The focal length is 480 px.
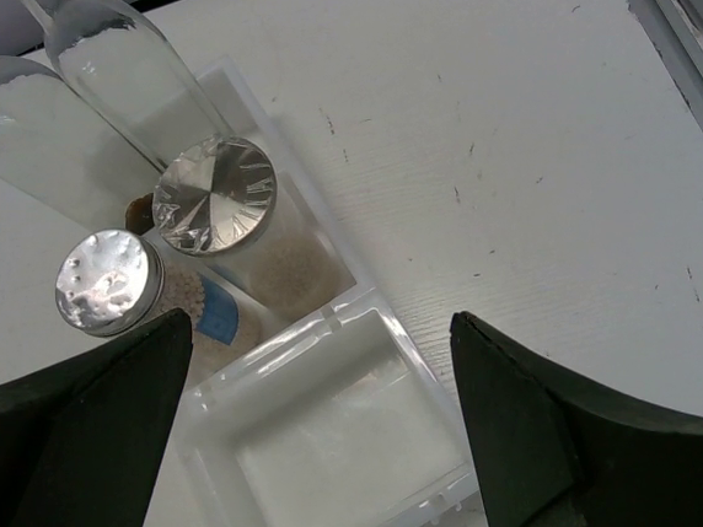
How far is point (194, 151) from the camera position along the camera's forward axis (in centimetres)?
25.9

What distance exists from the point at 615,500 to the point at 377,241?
330 millimetres

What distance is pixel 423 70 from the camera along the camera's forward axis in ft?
1.439

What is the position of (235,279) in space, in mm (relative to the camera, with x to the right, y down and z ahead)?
(-69, 9, 283)

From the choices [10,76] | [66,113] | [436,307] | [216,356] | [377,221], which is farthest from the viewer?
[377,221]

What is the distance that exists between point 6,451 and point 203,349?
0.258 metres

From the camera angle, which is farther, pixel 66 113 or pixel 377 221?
pixel 377 221

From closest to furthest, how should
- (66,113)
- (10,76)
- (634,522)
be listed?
(634,522) → (10,76) → (66,113)

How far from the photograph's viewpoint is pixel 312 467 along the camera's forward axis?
337 millimetres

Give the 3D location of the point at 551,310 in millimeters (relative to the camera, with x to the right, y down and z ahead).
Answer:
(142, 33, 343)

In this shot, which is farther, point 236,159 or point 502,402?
point 236,159

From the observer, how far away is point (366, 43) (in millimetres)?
463

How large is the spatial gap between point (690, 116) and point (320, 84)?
307 mm

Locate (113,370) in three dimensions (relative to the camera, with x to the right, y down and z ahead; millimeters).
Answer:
(-48, 22, 96)

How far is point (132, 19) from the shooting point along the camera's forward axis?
0.810 feet

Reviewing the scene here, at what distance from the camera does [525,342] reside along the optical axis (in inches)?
13.36

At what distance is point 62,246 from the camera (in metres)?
0.454

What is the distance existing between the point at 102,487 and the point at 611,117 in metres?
0.421

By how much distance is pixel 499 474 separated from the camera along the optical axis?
0.105m

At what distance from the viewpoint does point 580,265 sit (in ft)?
1.148

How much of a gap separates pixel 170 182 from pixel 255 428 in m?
0.191

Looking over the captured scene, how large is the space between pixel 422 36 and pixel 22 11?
0.471 m

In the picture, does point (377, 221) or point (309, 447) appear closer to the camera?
point (309, 447)
